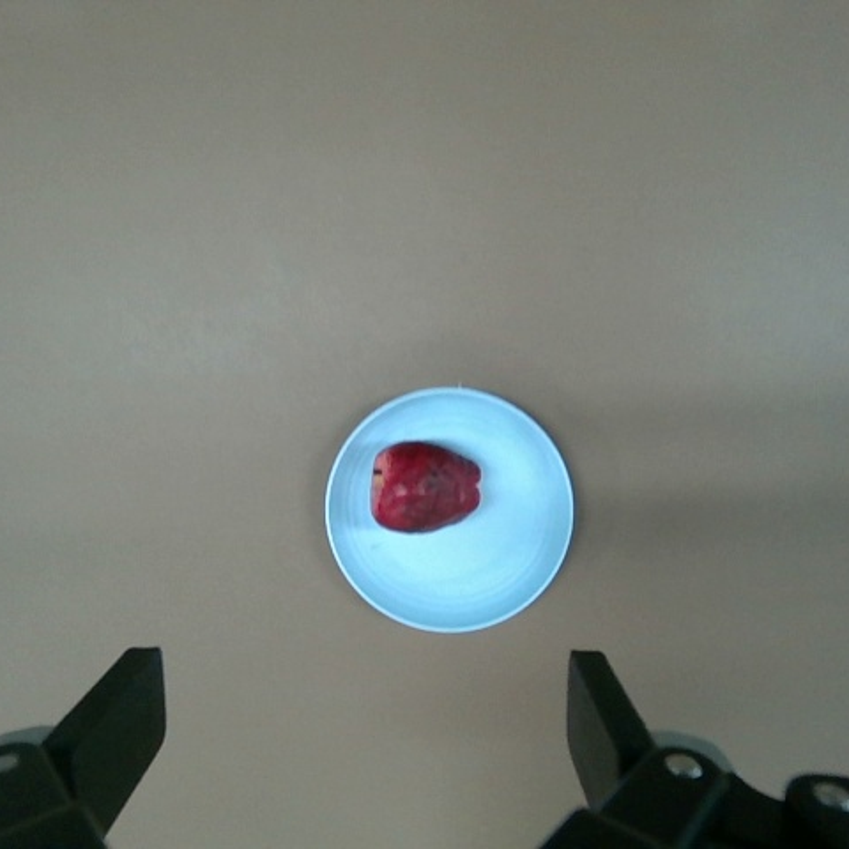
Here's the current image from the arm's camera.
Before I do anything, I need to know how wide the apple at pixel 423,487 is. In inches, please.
3.3 in

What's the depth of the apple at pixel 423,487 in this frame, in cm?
50.9 cm

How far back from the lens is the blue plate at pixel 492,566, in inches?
22.3 in

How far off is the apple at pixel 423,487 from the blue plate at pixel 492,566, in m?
0.107 m

